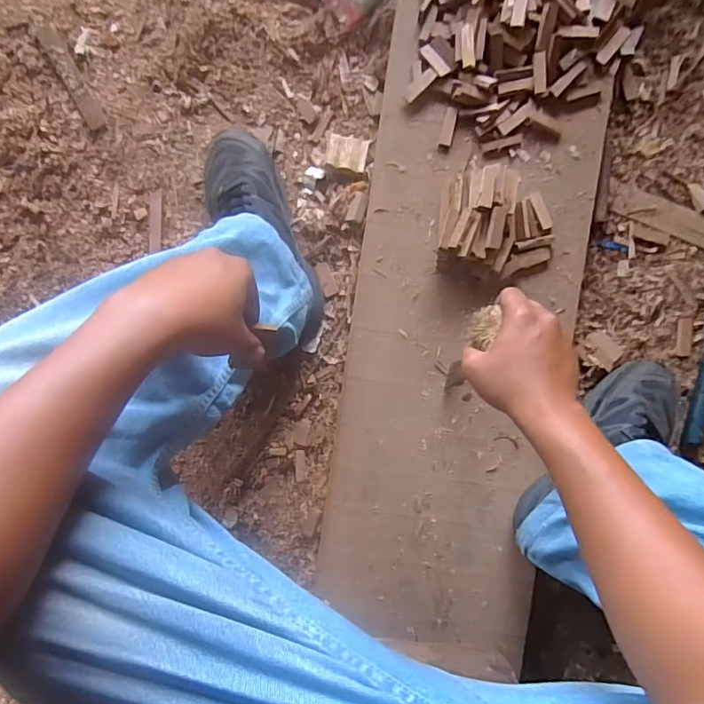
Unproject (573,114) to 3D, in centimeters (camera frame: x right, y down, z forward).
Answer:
(27.7, -29.6, 72.2)

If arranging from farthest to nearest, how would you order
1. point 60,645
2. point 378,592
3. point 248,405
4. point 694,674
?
1. point 248,405
2. point 378,592
3. point 694,674
4. point 60,645

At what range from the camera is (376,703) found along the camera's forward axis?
293 mm

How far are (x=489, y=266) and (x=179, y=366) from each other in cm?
40.4

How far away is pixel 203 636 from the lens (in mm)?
282

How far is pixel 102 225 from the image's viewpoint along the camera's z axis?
0.762 metres

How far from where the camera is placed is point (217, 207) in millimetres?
701

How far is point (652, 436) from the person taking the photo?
613 millimetres

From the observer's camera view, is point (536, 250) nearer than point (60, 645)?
No

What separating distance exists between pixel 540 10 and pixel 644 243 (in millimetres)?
318

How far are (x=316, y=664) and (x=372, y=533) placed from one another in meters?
0.367

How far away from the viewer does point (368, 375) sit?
0.670 metres

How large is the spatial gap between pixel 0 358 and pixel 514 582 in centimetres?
61.9

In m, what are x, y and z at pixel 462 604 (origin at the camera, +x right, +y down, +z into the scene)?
(0.140, 0.328, 0.647)

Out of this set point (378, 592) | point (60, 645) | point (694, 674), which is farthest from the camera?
point (378, 592)

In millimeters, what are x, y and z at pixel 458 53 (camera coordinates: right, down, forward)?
(129, -370, 709)

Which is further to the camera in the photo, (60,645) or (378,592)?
(378,592)

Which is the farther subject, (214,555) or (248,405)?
(248,405)

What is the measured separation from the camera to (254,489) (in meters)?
0.708

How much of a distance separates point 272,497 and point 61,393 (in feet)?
1.563

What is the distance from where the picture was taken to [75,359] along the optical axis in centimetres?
27.5

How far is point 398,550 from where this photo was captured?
25.66 inches

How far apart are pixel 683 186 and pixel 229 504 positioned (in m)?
0.749
